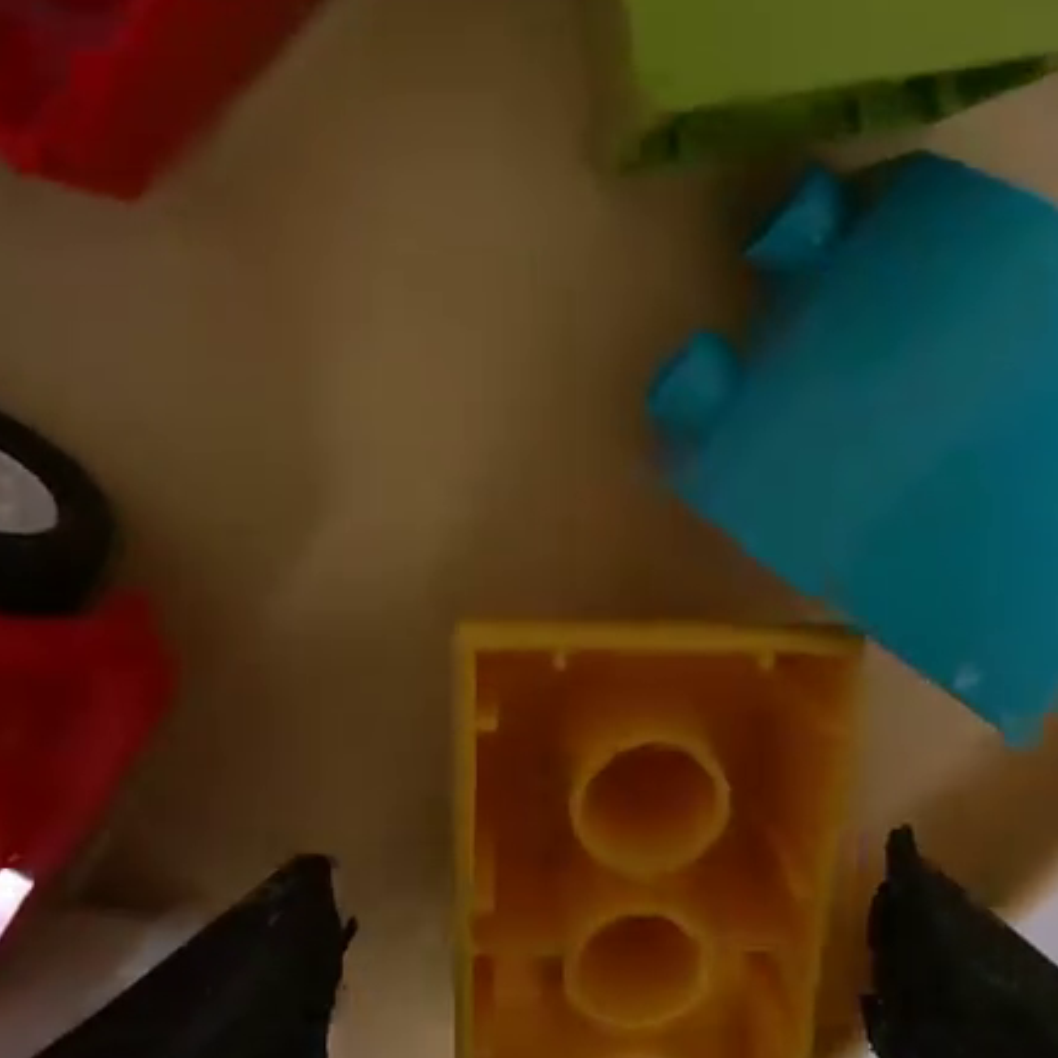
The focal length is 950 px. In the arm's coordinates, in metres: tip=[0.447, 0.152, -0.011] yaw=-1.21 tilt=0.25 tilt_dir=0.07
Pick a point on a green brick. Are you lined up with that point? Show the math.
Green brick: at (869, 35)
Spot straight below the gripper: (602, 910)
Gap right in the picture ≈ 0.015 m
Gap up in the picture ≈ 0.073 m
Picture right, in the arm's axes = (cos(yaw), sin(yaw)) = (cos(-1.21), sin(-1.21)) = (0.353, -0.936)
Picture up, in the arm's axes = (-sin(yaw), cos(yaw)) = (0.936, 0.353)
Move = gap right * picture right + gap up * picture up = 0.015 * (0.353, -0.936) + 0.073 * (0.936, 0.353) = (0.074, 0.012) m
Goal = tip + move = (0.447, 0.152) + (0.074, 0.012) = (0.521, 0.164) m
Distance to move = sqrt(0.074^2 + 0.012^2) = 0.075 m
Lined up (within 0.02 m)? 0.075 >= 0.02, so no
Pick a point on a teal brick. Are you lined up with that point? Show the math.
Teal brick: at (1003, 421)
Spot straight below the gripper: (602, 910)
Gap right in the picture ≈ 0.028 m
Gap up in the picture ≈ 0.049 m
Picture right, in the arm's axes = (cos(yaw), sin(yaw)) = (cos(-1.21), sin(-1.21)) = (0.353, -0.936)
Picture up, in the arm's axes = (-sin(yaw), cos(yaw)) = (0.936, 0.353)
Move = gap right * picture right + gap up * picture up = 0.028 * (0.353, -0.936) + 0.049 * (0.936, 0.353) = (0.056, -0.009) m
Goal = tip + move = (0.447, 0.152) + (0.056, -0.009) = (0.503, 0.143) m
Distance to move = sqrt(0.056^2 + (-0.009)^2) = 0.057 m
Lined up (within 0.02 m)? 0.057 >= 0.02, so no
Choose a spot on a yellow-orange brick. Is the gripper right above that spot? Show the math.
Yellow-orange brick: at (636, 898)
Spot straight below the gripper: (602, 910)
Gap right in the picture ≈ 0.002 m
Gap up in the picture ≈ 0.009 m
Picture right, in the arm's axes = (cos(yaw), sin(yaw)) = (cos(-1.21), sin(-1.21)) = (0.353, -0.936)
Picture up, in the arm's axes = (-sin(yaw), cos(yaw)) = (0.936, 0.353)
Move = gap right * picture right + gap up * picture up = 0.002 * (0.353, -0.936) + 0.009 * (0.936, 0.353) = (0.009, 0.001) m
Goal = tip + move = (0.447, 0.152) + (0.009, 0.001) = (0.456, 0.153) m
Distance to move = sqrt(0.009^2 + 0.001^2) = 0.009 m
Lined up (within 0.02 m)? 0.009 < 0.02, so yes
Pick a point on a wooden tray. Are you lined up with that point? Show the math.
Wooden tray: at (358, 288)
Spot straight below the gripper: (602, 910)
Gap right in the picture ≈ -0.021 m
Gap up in the picture ≈ 0.060 m
Picture right, in the arm's axes = (cos(yaw), sin(yaw)) = (cos(-1.21), sin(-1.21)) = (0.353, -0.936)
Picture up, in the arm's axes = (-sin(yaw), cos(yaw)) = (0.936, 0.353)
Move = gap right * picture right + gap up * picture up = -0.021 * (0.353, -0.936) + 0.060 * (0.936, 0.353) = (0.049, 0.041) m
Goal = tip + move = (0.447, 0.152) + (0.049, 0.041) = (0.496, 0.193) m
Distance to move = sqrt(0.049^2 + 0.041^2) = 0.064 m
Lined up (within 0.02 m)? 0.064 >= 0.02, so no
